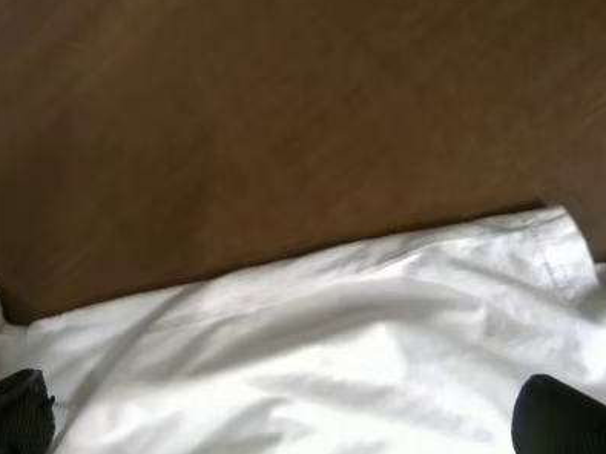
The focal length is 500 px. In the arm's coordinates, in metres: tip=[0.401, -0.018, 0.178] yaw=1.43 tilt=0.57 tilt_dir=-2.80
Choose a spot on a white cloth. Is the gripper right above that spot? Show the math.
White cloth: at (315, 373)
Going straight down, the gripper lands at: (381, 304)
Gap right in the picture ≈ -0.037 m
Gap up in the picture ≈ -0.040 m
Picture right, in the arm's axes = (cos(yaw), sin(yaw)) = (cos(1.43), sin(1.43)) = (0.140, 0.990)
Picture up, in the arm's axes = (-sin(yaw), cos(yaw)) = (-0.990, 0.140)
Move = gap right * picture right + gap up * picture up = -0.037 * (0.140, 0.990) + (-0.040) * (-0.990, 0.140) = (0.034, -0.042) m
Target = tip + move = (0.401, -0.018) + (0.034, -0.042) = (0.435, -0.060) m
Distance to move = sqrt(0.034^2 + (-0.042)^2) = 0.054 m
Lined up (within 0.02 m)? 0.054 >= 0.02, so no
